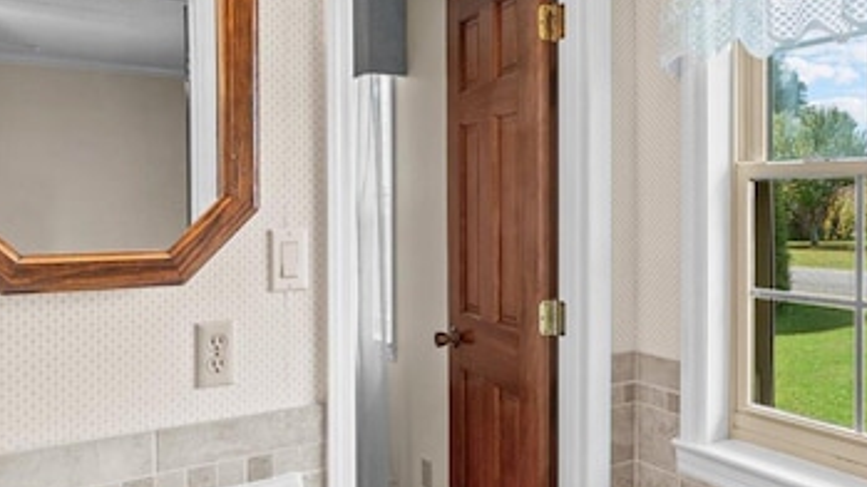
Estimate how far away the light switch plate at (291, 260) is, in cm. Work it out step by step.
Endpoints: (288, 228), (288, 291)
True size ~ 12.0 cm
Size in the image = 291 - 228 = 63 px
Focal length ~ 790 px
Distance = focal length * true size / size in the image = 790 * 12.0 / 63 = 150.5 cm
